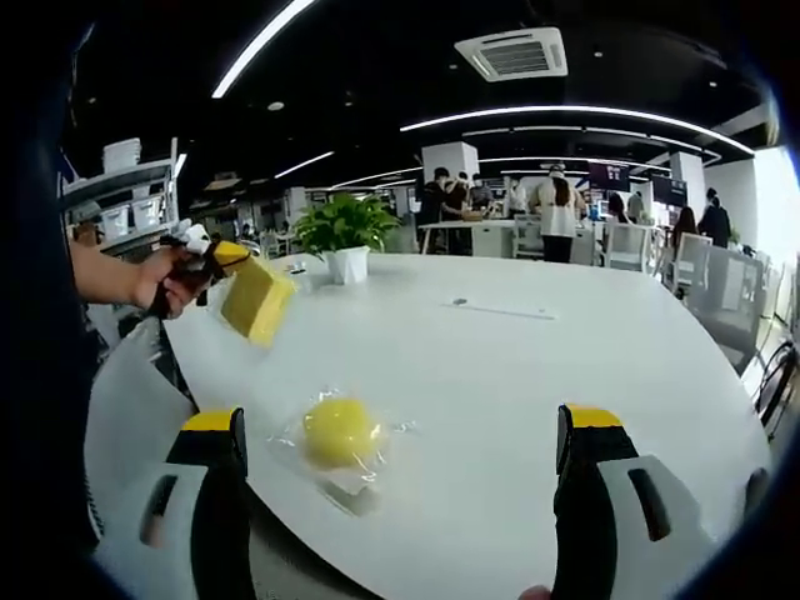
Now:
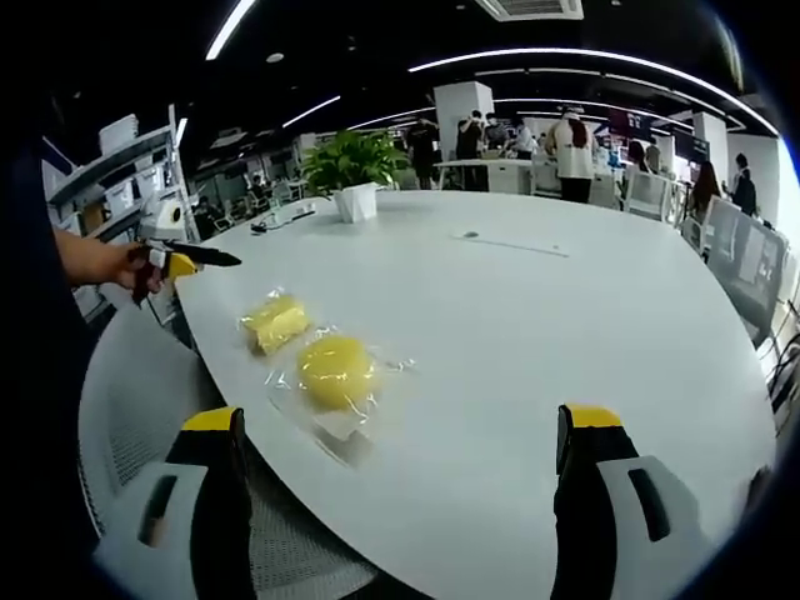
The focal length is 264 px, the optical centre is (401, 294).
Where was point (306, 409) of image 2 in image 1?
[313, 466]
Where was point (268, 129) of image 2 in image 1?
[261, 178]
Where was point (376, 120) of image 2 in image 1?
[366, 178]
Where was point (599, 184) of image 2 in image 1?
[580, 240]
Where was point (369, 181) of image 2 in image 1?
[361, 245]
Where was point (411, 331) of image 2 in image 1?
[410, 395]
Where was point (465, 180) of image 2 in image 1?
[449, 242]
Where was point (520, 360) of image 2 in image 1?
[513, 418]
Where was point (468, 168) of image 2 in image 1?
[452, 230]
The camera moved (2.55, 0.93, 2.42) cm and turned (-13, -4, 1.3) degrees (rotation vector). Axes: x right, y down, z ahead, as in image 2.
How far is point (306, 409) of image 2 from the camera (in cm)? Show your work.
Match in image 1: (313, 466)
Lens distortion: too large to triangulate
Depth by eye ~ 25.0 cm
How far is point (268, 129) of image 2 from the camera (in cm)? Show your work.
Match in image 1: (261, 178)
Lens distortion: too large to triangulate
Depth by eye ~ 496.1 cm
